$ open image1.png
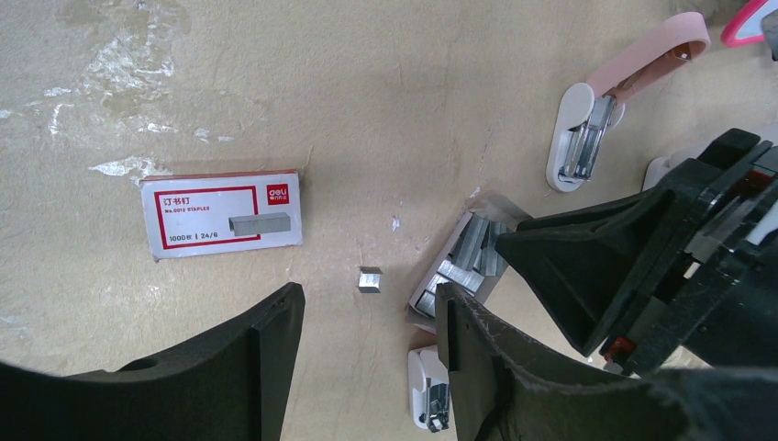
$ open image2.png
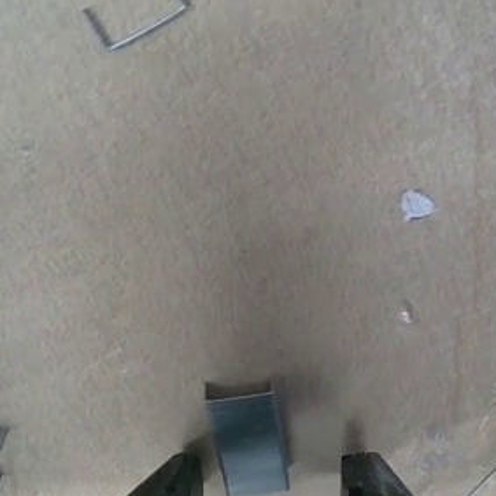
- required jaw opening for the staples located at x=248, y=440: 1.5 cm
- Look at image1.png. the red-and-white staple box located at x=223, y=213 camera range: 18.4 cm
